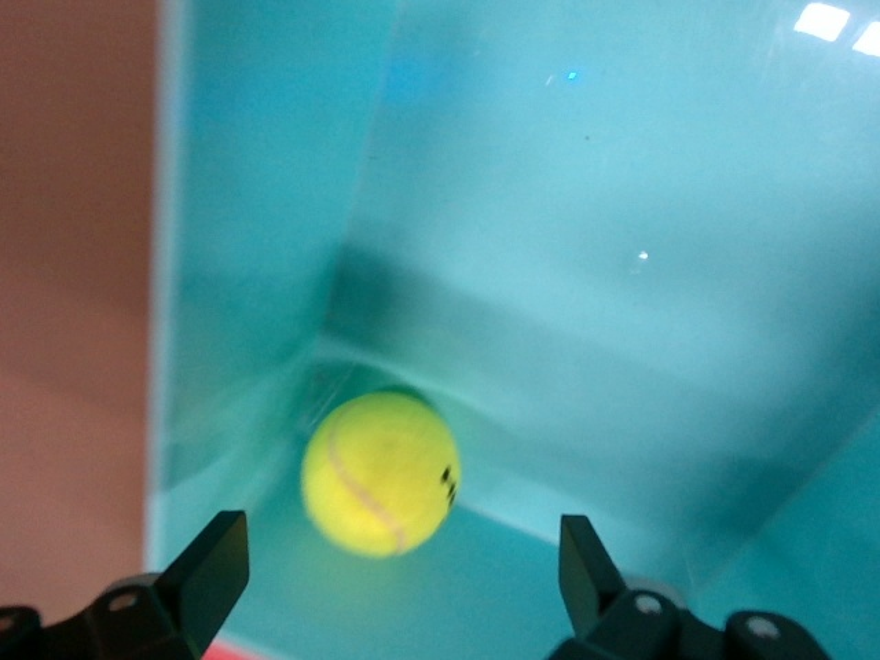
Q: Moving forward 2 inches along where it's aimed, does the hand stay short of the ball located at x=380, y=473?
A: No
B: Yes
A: A: No
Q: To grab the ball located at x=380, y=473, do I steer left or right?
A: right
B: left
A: B: left
